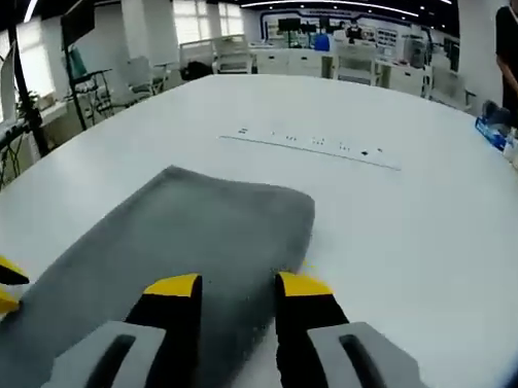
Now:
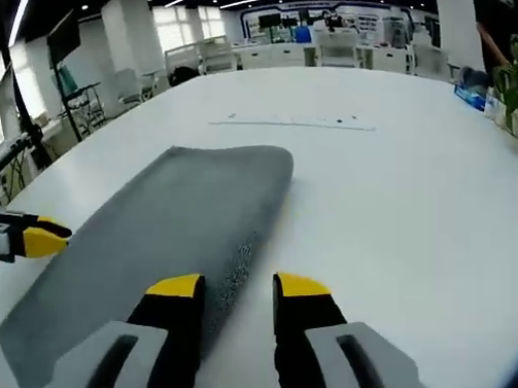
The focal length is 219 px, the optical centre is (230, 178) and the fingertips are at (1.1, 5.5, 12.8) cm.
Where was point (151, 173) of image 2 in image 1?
[148, 194]
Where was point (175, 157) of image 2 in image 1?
[175, 180]
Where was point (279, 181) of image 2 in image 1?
[297, 236]
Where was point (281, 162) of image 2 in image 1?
[301, 212]
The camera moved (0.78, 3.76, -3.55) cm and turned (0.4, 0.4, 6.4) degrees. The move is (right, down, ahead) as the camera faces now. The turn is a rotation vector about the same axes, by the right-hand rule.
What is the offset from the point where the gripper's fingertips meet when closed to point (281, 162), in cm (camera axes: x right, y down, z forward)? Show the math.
In image 1: (301, 212)
Lens distortion: small
Corrected for the turn = (301, 212) rotated by (-0.4, -0.4, -6.4) degrees = (303, 205)
Parallax in y = 205 - 162 = 43 px
Pixels from centre = 205 - 178 = 27 px
Depth = (focal length * move down - pixels from centre * move ahead) / parallax = (219 * 3.76 - 27 * (-3.55)) / 43 = (823.44 - (-95.85)) / 43 = 919.29 / 43 = 21.4 cm
Right of the camera = (x - centre x) * depth / focal length = (281 - 230) * 21.4 / 219 = 5.0 cm
Down from the camera = (y - centre y) * depth / focal length = (162 - 178) * 21.4 / 219 = -1.6 cm
Offset = (right, down, depth) - fingertips = (5.0, -1.6, 21.4) - (1.1, 5.5, 12.8) = (3.9, -7.1, 8.6) cm
If I closed now, would that point be between the fingertips? no
